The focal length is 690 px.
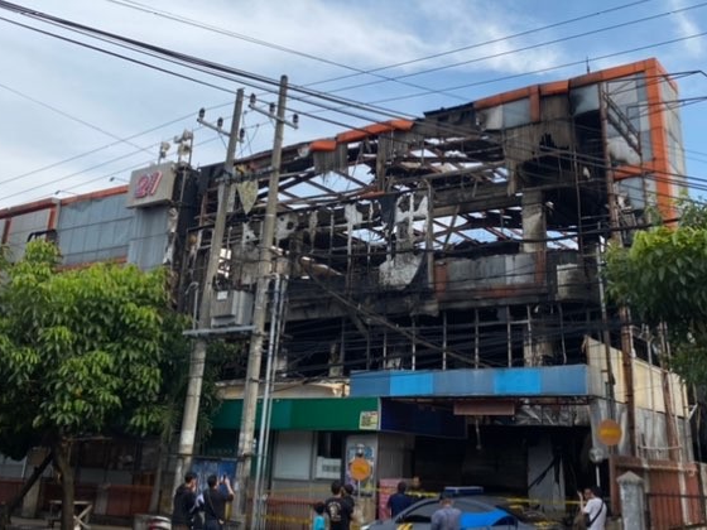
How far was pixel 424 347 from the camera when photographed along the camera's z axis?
21.5 metres

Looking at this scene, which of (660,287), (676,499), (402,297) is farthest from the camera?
(402,297)

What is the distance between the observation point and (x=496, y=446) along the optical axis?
20928mm

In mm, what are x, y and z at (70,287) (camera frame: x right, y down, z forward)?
(-6909, 540, 17260)

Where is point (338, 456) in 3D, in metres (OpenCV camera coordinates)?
(-0.37, 4.99, 18.14)

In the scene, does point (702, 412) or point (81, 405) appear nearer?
point (81, 405)

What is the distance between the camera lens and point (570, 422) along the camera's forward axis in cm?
1818

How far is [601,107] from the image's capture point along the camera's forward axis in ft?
67.0

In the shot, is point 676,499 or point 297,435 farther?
point 297,435

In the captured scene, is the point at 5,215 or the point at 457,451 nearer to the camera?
the point at 457,451

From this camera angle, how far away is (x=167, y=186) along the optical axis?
27314 mm

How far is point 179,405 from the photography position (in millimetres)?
18949

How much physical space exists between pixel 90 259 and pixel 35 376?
13.2 meters

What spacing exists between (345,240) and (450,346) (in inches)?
246

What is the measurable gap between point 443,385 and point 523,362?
526cm

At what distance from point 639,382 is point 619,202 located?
5317 mm

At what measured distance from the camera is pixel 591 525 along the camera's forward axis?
12.0m

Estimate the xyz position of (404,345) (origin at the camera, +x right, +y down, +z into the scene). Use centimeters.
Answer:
(156, 244, 2105)

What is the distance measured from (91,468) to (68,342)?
8694mm

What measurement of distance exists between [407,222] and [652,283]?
1154 centimetres

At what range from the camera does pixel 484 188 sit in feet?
73.4

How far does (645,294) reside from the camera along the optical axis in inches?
406

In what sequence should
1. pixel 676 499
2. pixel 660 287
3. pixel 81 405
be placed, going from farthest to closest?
pixel 81 405, pixel 676 499, pixel 660 287
